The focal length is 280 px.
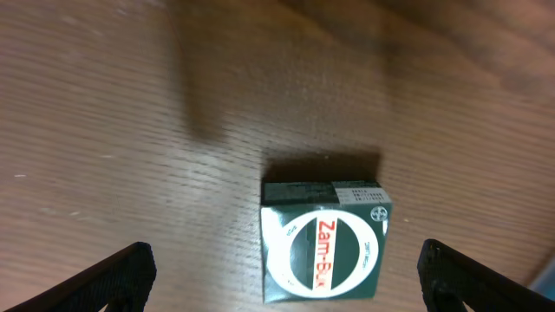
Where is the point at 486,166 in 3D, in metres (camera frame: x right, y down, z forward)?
(0.116, 0.006, 0.156)

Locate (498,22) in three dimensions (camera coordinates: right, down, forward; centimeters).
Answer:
(10.0, -6.1, 12.8)

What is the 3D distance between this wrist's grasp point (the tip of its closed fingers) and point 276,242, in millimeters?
42

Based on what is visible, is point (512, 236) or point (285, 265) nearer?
point (285, 265)

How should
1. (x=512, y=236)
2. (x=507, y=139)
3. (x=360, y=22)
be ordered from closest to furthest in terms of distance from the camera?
(x=360, y=22) → (x=507, y=139) → (x=512, y=236)

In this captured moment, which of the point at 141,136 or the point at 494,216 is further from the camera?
the point at 494,216

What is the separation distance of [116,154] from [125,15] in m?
0.066

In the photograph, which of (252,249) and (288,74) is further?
(252,249)

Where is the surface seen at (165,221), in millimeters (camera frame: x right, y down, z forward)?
(-64, 37, 158)

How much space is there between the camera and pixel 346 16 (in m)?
0.123

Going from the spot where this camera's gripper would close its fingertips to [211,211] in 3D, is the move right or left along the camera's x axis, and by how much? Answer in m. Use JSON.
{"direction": "left", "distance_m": 0.037}

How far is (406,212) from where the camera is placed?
0.165 m

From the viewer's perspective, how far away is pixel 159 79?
129 millimetres

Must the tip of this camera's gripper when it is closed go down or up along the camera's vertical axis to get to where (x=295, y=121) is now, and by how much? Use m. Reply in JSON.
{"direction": "up", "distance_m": 0.051}

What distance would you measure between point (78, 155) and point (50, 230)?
0.172 ft

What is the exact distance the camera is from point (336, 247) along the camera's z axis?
5.49 inches

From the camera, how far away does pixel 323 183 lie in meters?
0.147

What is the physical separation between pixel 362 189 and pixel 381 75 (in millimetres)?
56

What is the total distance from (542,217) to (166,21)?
9.32 inches

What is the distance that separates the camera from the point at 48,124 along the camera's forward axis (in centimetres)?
13.5

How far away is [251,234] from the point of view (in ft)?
0.540

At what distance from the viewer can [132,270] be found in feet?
0.267

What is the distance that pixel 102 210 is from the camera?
0.154 metres

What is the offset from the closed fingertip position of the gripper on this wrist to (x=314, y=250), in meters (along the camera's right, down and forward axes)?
(0.018, 0.013, 0.044)

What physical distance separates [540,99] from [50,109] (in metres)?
0.242

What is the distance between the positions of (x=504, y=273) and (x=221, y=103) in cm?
21.4

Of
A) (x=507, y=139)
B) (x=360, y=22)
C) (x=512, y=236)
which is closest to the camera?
(x=360, y=22)
